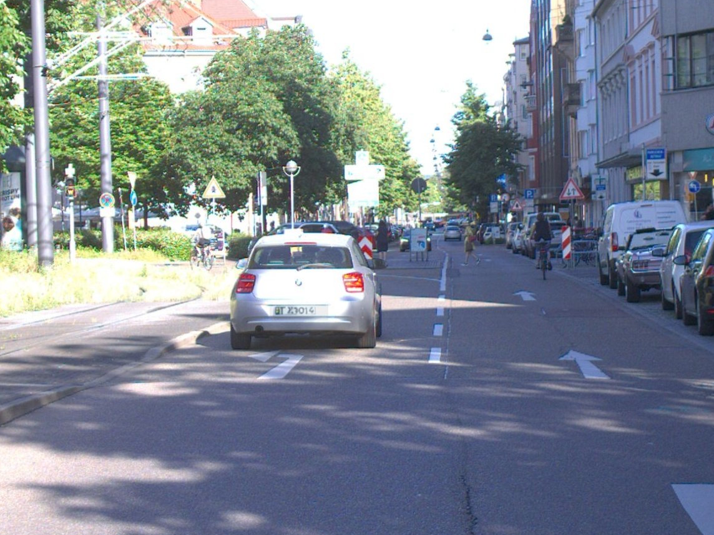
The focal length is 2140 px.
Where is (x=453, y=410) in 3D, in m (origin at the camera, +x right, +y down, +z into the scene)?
(0.79, 1.17, 17.60)

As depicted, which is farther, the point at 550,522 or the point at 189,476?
the point at 189,476

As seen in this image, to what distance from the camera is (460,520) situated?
11.1 meters

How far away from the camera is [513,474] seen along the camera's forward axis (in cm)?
1304

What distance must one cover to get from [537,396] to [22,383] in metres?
4.88

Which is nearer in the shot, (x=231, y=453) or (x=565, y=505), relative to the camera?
(x=565, y=505)

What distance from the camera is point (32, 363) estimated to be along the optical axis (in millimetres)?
23156

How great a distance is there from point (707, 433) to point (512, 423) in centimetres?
159

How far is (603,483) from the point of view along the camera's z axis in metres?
12.7

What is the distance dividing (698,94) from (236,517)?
63.1m

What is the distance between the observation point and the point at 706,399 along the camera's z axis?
18.6m

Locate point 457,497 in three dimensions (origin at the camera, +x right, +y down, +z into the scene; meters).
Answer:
(0.57, 1.29, 12.13)

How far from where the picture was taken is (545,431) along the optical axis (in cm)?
1582

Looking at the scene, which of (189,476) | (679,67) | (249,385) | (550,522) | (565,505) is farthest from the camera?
(679,67)

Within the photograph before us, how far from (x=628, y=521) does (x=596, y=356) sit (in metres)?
13.3

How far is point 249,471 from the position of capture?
1342 centimetres

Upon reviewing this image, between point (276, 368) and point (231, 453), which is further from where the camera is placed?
point (276, 368)

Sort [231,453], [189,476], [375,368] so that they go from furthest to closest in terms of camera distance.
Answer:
[375,368] → [231,453] → [189,476]

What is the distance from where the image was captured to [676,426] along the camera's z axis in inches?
636

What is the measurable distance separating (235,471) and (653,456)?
285 cm

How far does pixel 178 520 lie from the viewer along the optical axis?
36.5 ft

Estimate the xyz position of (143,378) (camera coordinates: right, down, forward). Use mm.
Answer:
(-2154, 1106, 21475)

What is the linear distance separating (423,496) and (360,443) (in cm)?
295
